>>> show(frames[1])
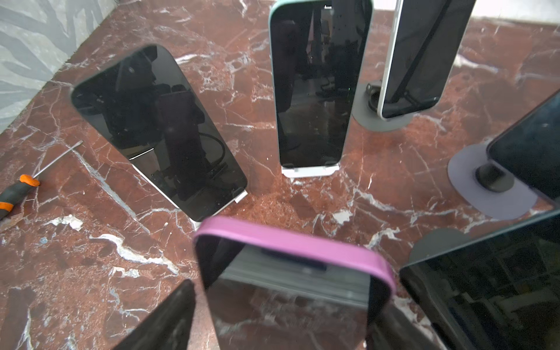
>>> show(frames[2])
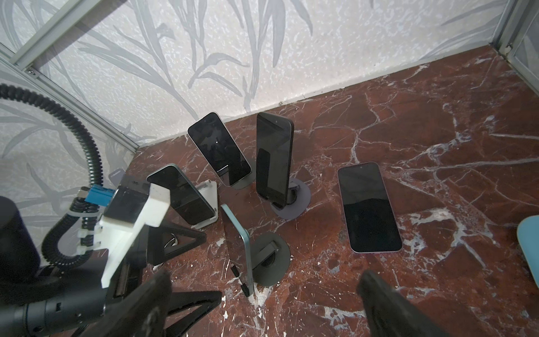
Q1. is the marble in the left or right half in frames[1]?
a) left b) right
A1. a

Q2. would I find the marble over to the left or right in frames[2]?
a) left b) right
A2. b

